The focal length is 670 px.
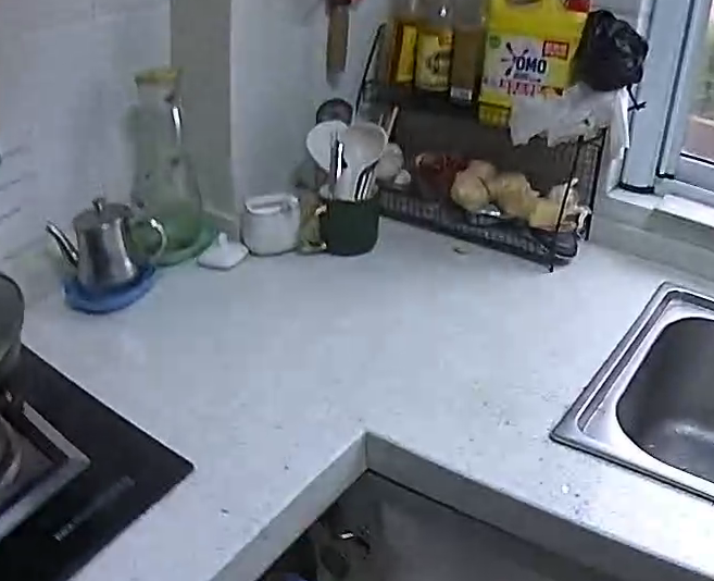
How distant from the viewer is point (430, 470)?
57.2 cm

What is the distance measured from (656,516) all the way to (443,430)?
0.679 feet

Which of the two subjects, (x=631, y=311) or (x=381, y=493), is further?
(x=631, y=311)

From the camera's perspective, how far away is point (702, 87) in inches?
34.68

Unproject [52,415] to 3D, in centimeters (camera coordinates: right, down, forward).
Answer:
(-31.4, 10.8, 62.0)

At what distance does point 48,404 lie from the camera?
0.636 meters

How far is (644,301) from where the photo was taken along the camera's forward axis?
806 mm

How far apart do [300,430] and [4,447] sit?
0.294 metres

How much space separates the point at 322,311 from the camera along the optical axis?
78.7 centimetres

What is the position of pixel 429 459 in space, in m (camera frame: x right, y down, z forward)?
(0.061, 0.146, 0.567)

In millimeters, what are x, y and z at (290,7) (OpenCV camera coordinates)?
(-112, -391, 874)

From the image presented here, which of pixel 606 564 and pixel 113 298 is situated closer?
pixel 606 564

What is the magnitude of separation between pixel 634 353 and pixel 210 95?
0.649 meters

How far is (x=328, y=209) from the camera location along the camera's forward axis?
886 millimetres

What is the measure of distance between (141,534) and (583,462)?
0.385 m

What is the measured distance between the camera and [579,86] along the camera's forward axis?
0.810 metres

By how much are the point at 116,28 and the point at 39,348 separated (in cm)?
41.8

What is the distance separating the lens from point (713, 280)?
867 mm

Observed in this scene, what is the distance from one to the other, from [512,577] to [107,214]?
0.626m

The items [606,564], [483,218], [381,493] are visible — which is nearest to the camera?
[606,564]

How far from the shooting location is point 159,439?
23.47 inches

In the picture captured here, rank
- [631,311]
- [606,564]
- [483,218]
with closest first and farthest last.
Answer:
1. [606,564]
2. [631,311]
3. [483,218]
